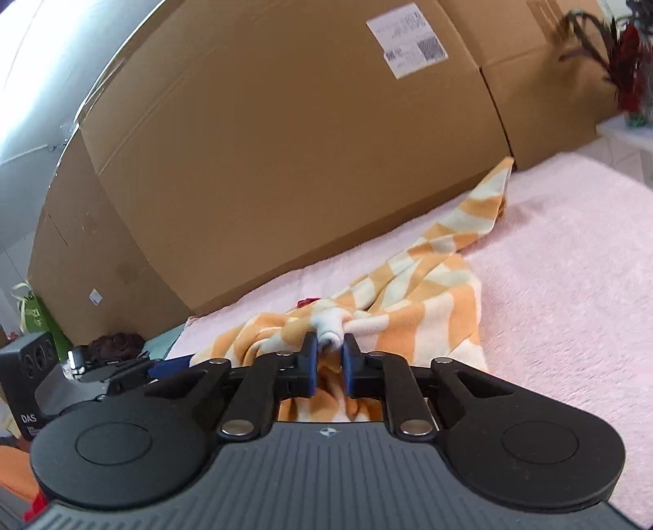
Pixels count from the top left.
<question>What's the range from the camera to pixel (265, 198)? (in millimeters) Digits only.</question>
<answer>454</answer>
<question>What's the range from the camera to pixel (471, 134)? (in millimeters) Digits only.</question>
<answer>366</answer>
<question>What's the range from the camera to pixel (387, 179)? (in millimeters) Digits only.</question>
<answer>420</answer>
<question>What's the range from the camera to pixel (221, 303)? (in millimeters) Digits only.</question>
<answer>579</answer>
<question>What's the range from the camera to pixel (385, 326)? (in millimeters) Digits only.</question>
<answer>152</answer>
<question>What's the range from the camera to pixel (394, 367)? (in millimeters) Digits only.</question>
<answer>86</answer>
